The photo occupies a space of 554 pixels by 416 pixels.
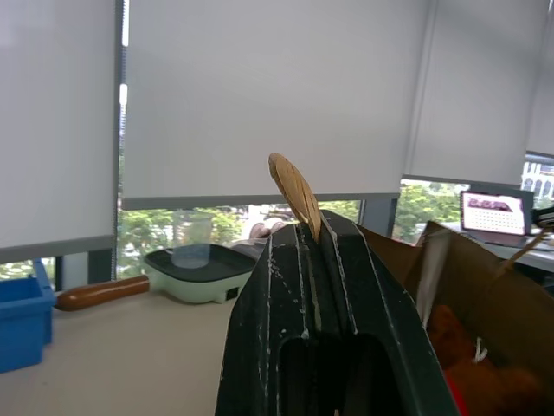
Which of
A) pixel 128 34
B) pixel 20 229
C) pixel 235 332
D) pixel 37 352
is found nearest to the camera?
pixel 235 332

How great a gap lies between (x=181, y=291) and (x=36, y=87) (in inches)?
15.39

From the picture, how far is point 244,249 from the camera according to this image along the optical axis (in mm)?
695

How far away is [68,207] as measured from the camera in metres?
0.588

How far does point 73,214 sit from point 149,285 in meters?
0.194

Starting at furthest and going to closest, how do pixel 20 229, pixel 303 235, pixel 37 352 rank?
pixel 20 229 > pixel 37 352 > pixel 303 235

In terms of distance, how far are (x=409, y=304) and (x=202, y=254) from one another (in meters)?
0.572

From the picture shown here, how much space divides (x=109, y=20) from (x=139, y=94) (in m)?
0.160

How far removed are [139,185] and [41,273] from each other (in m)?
0.343

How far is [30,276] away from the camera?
43.7 centimetres

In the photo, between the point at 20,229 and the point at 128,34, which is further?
the point at 128,34

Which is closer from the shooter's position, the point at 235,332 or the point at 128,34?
the point at 235,332

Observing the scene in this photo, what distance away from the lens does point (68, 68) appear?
1.816 ft

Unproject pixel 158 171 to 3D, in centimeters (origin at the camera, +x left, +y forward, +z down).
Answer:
(27.4, 78.6, -8.7)

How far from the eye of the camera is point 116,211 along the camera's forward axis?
0.666 meters

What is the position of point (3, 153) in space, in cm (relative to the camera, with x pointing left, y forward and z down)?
(41.3, 50.7, -8.3)

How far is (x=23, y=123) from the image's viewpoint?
1.705ft

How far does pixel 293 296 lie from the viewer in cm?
6.2

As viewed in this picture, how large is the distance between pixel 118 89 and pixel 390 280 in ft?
2.256

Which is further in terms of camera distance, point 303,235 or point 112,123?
point 112,123

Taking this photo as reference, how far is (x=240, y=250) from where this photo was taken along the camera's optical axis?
0.691 meters

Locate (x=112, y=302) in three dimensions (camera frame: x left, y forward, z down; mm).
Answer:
(248, 510, 142)

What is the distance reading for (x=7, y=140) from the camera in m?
0.508
